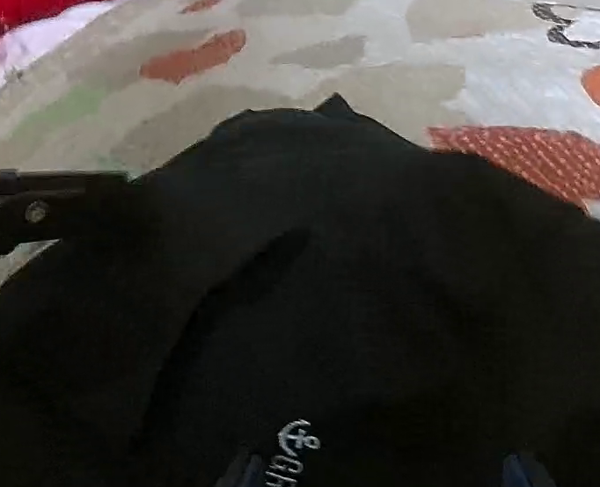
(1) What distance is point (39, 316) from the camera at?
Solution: 0.153 m.
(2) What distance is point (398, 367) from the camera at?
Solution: 0.127 m.
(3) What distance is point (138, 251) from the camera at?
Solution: 0.160 m.
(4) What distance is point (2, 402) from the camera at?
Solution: 0.140 m.
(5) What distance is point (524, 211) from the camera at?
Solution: 0.152 m.
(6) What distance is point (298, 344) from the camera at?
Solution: 0.136 m.
